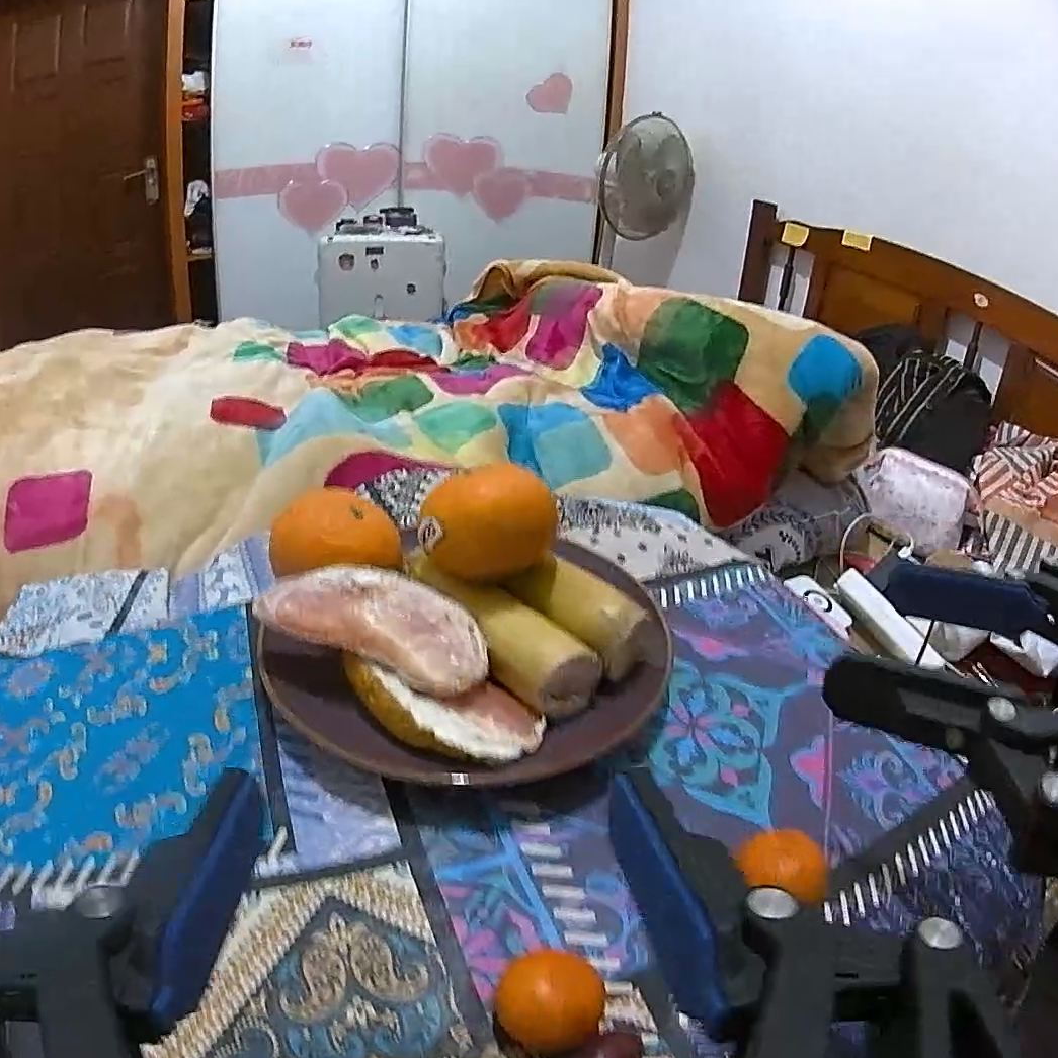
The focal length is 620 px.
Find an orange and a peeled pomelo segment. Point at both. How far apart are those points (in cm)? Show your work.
Orange: pixel (489, 520), depth ≈ 25.7 cm
Peeled pomelo segment: pixel (383, 617), depth ≈ 26.1 cm
Gap across the image ≈ 6.0 cm
Depth gap = 26.1 - 25.7 = 0.4 cm
Total distance = sqrt(gap across the image^2 + depth gap^2) = sqrt(6.0^2 + 0.4^2) = 6.0 cm
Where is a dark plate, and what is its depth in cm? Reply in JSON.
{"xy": [304, 675], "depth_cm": 27.5}
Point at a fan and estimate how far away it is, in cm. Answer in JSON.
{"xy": [647, 168], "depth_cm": 138.1}
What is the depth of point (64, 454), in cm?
52.6
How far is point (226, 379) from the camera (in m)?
0.703
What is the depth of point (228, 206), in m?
1.577
